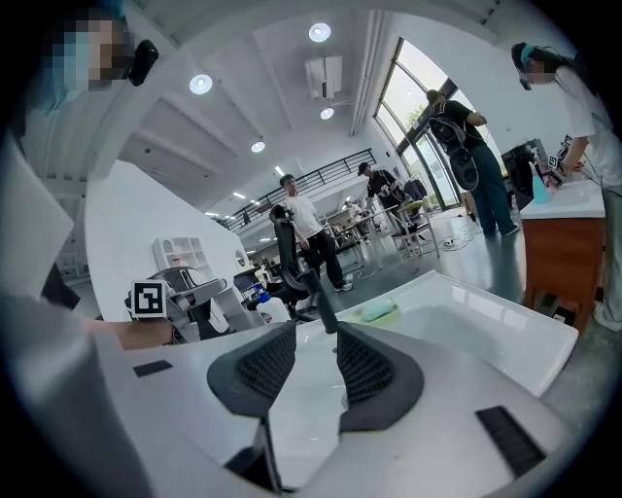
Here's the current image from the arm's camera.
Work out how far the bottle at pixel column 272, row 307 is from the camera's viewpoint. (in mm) The camera sees the bottle at pixel column 272, row 307 at a depth of 384 mm.
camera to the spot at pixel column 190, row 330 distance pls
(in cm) Along the camera's viewing axis, the spot at pixel column 190, row 330 is 21.0 cm out.
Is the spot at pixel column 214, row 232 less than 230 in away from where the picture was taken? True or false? true
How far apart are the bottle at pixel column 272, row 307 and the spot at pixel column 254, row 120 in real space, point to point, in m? Measured point to point, the bottle at pixel column 272, row 307 and the spot at pixel column 254, row 120 are 6.856 m apart.
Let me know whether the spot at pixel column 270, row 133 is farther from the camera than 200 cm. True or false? true
